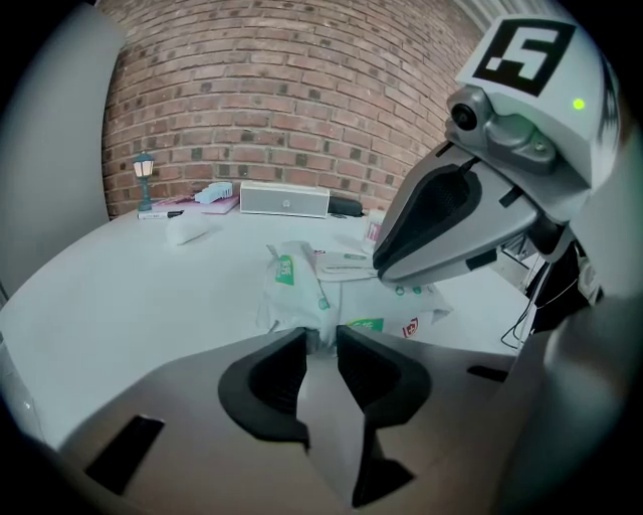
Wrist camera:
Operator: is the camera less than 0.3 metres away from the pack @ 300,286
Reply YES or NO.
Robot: YES.
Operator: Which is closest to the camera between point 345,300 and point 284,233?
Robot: Point 345,300.
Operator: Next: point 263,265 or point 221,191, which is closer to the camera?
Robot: Point 263,265.
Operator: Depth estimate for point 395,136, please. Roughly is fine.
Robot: 0.48 metres.
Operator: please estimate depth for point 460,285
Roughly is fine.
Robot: 0.23 metres.
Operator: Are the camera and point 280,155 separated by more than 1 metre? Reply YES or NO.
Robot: NO.
